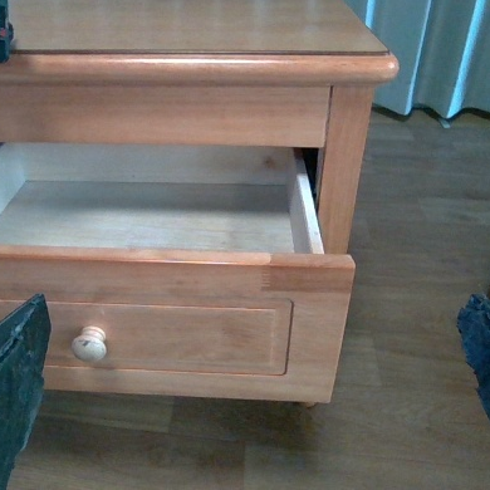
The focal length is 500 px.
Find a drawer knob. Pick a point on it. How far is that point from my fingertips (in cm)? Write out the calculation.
Where the fingertips would meet: at (245, 306), depth ≈ 10.0 cm
Drawer knob: at (88, 346), depth ≈ 35.7 cm
Ahead = object depth - fingertip depth = 35.7 - 10.0 = 25.7 cm
Right of the fingertips ≈ -9.2 cm
Down from the fingertips ≈ 8.6 cm
Straight-line distance = √(ahead² + right² + down²) = √(25.7² + (-9.2)² + 8.6²) = 28.6 cm
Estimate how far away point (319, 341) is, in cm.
36.5
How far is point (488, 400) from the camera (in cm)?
9.0
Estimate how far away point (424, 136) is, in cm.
141.2
